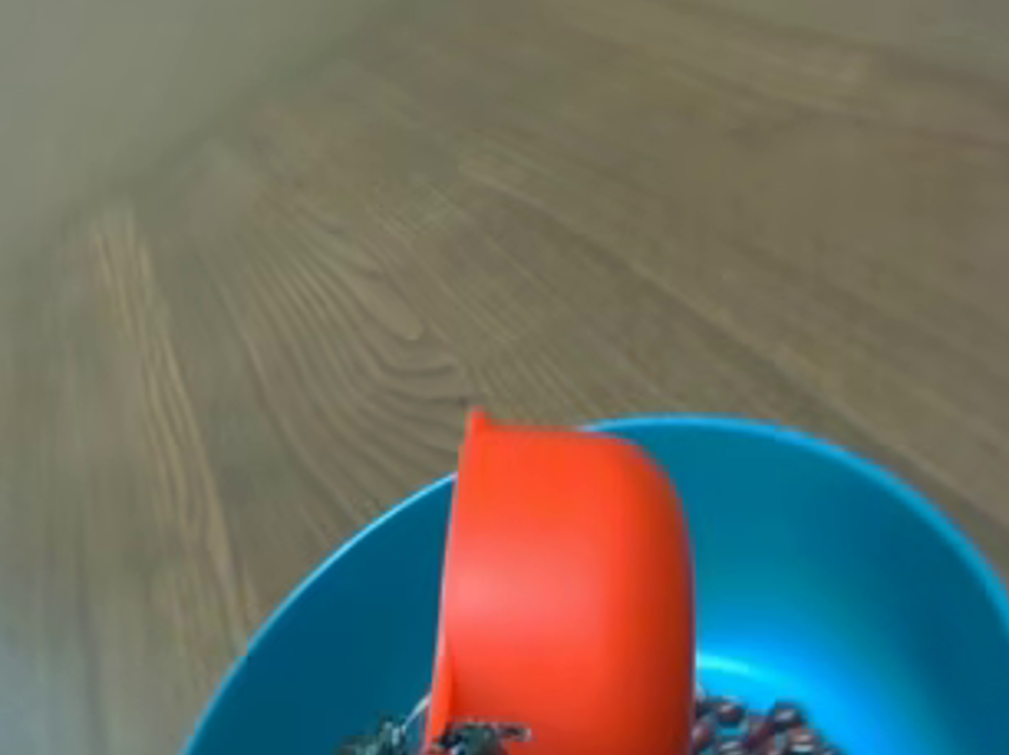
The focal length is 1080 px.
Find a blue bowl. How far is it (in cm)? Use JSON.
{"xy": [858, 614], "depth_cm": 21.9}
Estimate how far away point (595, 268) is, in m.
0.486
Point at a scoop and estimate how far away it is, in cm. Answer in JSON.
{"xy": [565, 621], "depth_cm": 11.9}
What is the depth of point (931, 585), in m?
0.189
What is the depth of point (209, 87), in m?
0.896
